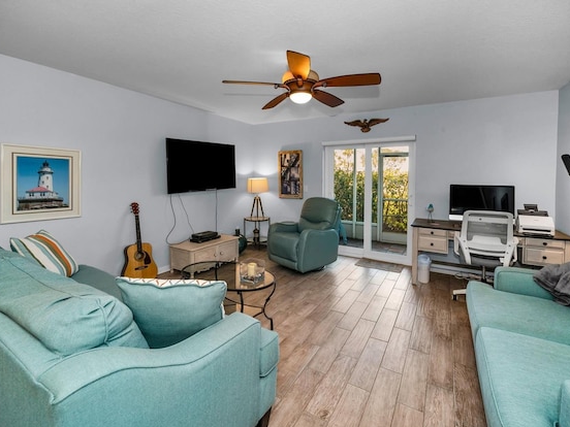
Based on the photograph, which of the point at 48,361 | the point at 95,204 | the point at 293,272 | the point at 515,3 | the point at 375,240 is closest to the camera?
the point at 48,361

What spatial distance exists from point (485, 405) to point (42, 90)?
4180 mm

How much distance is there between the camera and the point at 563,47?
8.11ft

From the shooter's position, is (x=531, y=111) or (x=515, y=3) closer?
(x=515, y=3)

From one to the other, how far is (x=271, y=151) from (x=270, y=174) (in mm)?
456

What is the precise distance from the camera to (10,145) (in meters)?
2.74

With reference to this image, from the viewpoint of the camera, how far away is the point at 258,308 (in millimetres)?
3055

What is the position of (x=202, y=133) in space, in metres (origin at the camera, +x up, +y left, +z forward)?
(1.27, 1.30, 4.77)

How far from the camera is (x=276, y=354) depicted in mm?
1564

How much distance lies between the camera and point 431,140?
432 cm

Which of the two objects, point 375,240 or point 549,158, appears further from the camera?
point 375,240

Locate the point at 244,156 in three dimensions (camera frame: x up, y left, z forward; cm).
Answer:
(110, 78, 577)

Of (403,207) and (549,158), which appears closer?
(549,158)

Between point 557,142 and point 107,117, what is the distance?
5336mm

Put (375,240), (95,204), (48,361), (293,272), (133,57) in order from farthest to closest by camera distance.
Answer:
(375,240) → (293,272) → (95,204) → (133,57) → (48,361)

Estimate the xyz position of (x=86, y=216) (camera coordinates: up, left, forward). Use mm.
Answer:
(-28, 2208, 3363)

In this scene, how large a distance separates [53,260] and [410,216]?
4.37 meters

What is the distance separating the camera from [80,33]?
2.30 meters

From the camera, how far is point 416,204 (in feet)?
14.8

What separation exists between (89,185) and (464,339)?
4.01 m

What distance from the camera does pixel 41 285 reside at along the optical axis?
3.93 feet

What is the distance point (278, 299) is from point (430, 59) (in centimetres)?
279

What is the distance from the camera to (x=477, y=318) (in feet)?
6.20
